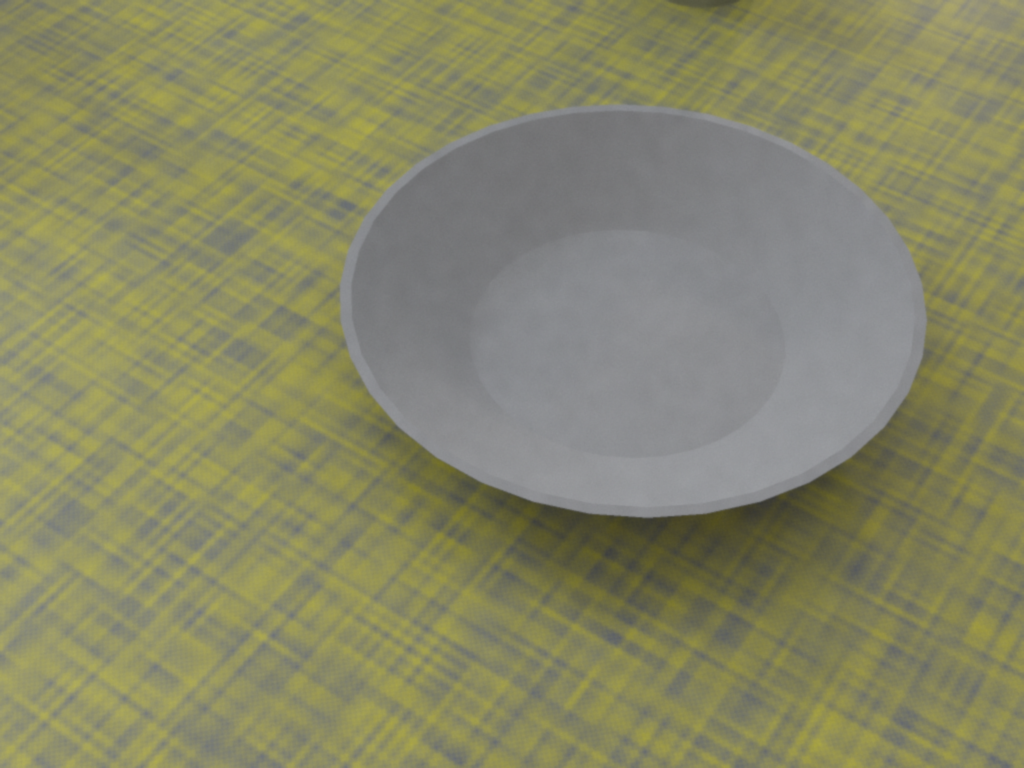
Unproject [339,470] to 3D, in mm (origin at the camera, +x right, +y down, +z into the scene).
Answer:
(-44, 22, 391)

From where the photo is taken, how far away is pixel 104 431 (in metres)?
0.40

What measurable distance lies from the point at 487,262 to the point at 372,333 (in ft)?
0.17

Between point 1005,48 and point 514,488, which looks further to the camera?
point 1005,48

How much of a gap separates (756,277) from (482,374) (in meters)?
0.09

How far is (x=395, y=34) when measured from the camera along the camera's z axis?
0.52 meters

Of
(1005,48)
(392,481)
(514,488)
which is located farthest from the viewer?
(1005,48)

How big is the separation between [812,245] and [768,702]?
0.14 metres

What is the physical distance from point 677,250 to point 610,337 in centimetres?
4.1

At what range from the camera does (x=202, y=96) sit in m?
0.50

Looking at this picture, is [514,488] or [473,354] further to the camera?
[473,354]

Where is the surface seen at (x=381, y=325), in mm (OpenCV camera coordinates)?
(-34, -15, 400)

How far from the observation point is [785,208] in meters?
0.44

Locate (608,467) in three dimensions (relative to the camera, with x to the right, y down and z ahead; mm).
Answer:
(24, 21, 382)

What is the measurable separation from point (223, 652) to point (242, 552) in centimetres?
2.9

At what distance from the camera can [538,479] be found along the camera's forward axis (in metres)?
0.36

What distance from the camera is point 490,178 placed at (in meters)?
0.44

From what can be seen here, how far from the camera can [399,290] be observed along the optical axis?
0.41 meters

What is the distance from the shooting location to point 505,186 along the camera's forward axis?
1.455 ft

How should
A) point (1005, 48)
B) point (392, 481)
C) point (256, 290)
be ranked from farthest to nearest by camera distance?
point (1005, 48) > point (256, 290) > point (392, 481)

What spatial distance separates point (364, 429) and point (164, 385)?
2.26 inches

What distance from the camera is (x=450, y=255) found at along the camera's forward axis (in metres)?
0.43
